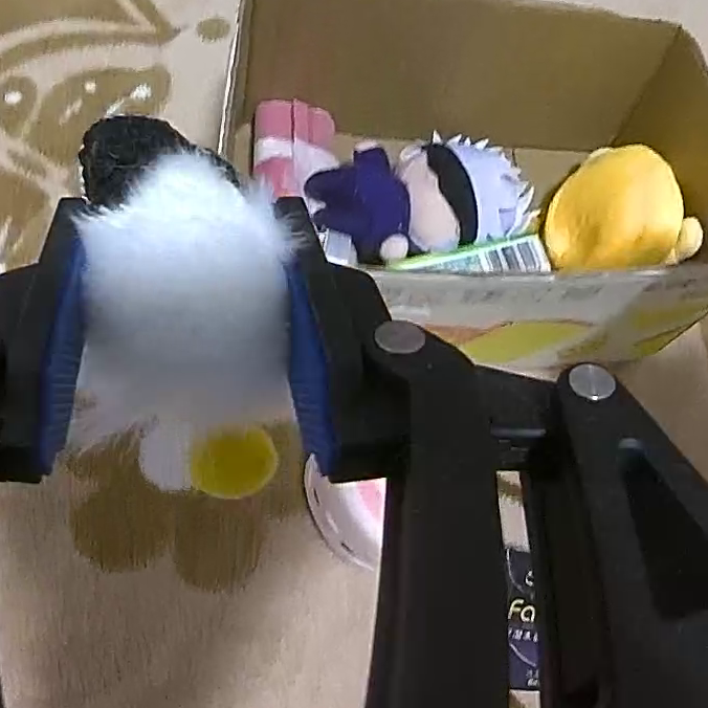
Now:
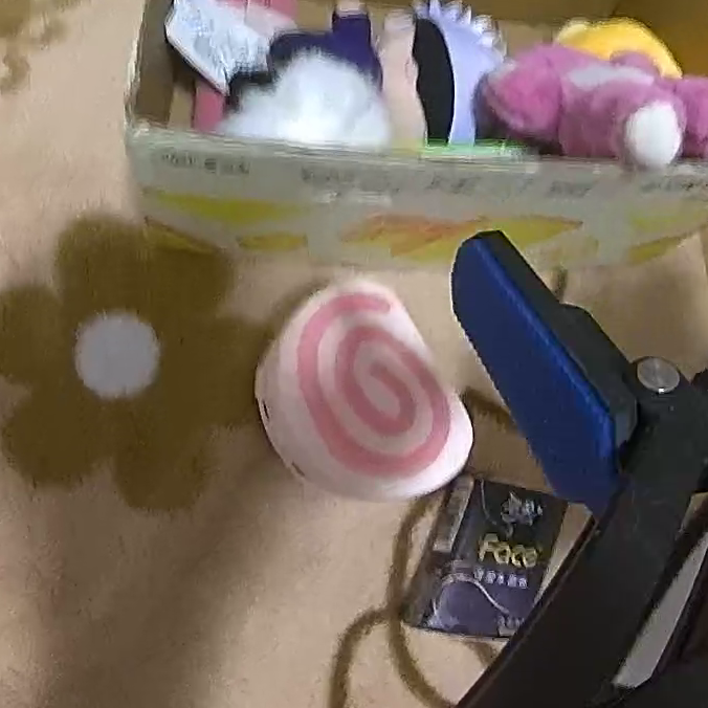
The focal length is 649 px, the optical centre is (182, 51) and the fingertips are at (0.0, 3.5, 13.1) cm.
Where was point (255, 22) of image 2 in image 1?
[300, 158]
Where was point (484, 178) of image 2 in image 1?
[508, 289]
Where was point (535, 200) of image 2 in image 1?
[553, 305]
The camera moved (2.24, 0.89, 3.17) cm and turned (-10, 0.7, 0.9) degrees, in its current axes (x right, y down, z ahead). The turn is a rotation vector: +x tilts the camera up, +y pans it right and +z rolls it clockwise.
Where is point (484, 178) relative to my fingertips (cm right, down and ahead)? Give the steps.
Same point in image 1: (508, 289)
Lens distortion: too large to triangulate
Estimated depth: about 16.7 cm
Right of the camera: about 8.6 cm
Down from the camera: about 3.6 cm
From the fingertips = (right, down, depth) - fingertips = (8.6, 3.6, 16.7) - (0.0, 3.5, 13.1) = (8.6, 0.1, 3.6) cm
Between the fingers? no
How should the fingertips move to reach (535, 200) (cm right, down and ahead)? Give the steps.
Same point in image 1: (553, 305)
Lens distortion: too large to triangulate
Estimated depth: about 17.7 cm
Right of the camera: about 11.0 cm
Down from the camera: about 4.7 cm
From the fingertips = (right, down, depth) - fingertips = (11.0, 4.7, 17.7) - (0.0, 3.5, 13.1) = (11.0, 1.2, 4.6) cm
Between the fingers? no
